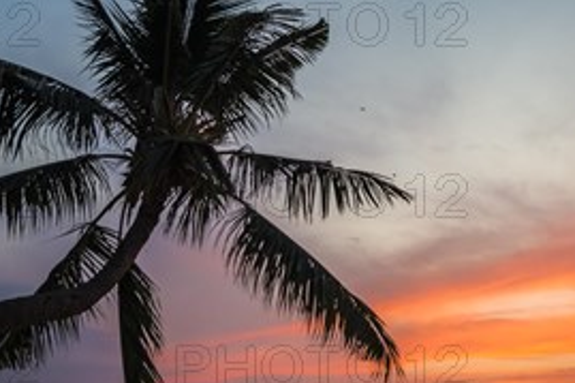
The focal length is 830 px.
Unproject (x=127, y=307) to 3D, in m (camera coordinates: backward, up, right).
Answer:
(-10.04, -1.38, -1.88)

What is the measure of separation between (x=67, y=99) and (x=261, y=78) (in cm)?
237

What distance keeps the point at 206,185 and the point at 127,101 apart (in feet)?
7.26

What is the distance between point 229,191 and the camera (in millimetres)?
8502

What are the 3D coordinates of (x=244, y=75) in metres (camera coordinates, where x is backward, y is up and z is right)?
(-9.86, 1.33, -0.47)

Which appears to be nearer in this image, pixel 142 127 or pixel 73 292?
pixel 73 292

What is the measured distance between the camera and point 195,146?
8.23m

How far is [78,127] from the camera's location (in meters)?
9.27

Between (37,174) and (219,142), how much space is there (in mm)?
1988

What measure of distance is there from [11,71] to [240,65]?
2402 mm

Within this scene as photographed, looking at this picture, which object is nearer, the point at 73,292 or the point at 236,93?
the point at 73,292

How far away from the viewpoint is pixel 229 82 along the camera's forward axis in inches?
386

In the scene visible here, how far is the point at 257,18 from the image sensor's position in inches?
378

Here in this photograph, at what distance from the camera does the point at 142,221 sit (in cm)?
866

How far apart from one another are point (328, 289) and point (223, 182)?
1.56 m

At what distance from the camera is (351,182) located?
9732 mm

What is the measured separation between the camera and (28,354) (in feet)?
36.8

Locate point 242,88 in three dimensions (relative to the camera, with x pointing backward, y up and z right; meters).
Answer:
(-10.03, 1.20, -0.50)

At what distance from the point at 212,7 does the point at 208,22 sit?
20 centimetres

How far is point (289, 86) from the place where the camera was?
1068 cm

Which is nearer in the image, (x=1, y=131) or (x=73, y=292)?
(x=73, y=292)
